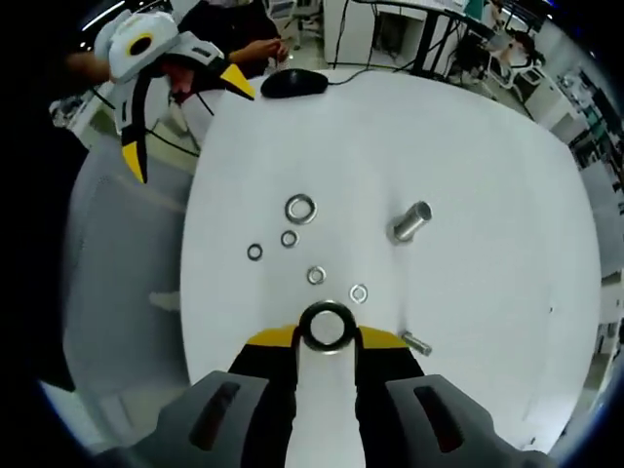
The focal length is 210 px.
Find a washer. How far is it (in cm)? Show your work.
Location: (297, 219)
Endpoints: (289, 221), (311, 199)
Size in pixels = sqrt((311 - 289)^2 + (221 - 199)^2) = 31 px
True size ≈ 3.5 cm
Distance = focal length * true size / size in pixels = 210 * 3.5 / 31 = 23.7 cm
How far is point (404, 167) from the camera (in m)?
0.24
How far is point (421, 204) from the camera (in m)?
0.15
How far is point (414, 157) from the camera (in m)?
0.24
